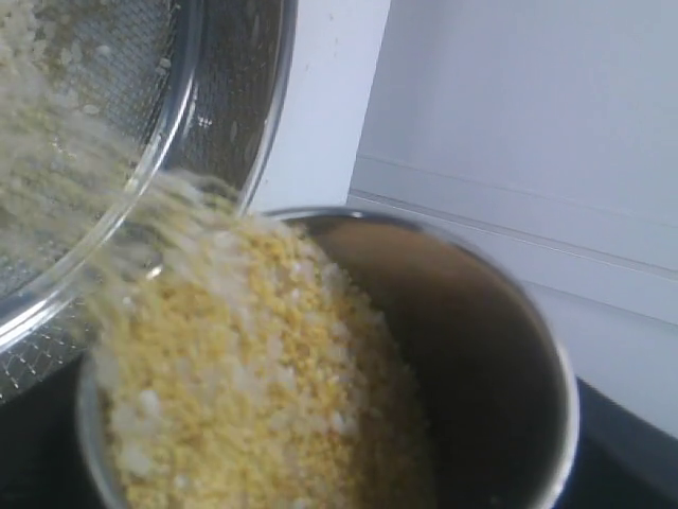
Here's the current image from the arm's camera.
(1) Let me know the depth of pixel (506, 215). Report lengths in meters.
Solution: roughly 0.855 meters
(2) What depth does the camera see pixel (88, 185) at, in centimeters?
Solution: roughly 20.0 centimeters
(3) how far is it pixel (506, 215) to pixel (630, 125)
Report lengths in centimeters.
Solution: roughly 21.5 centimeters
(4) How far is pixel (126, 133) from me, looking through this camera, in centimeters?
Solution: roughly 21.2 centimeters
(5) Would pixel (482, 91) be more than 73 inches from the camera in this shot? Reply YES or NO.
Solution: NO
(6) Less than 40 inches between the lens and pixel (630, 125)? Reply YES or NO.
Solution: YES
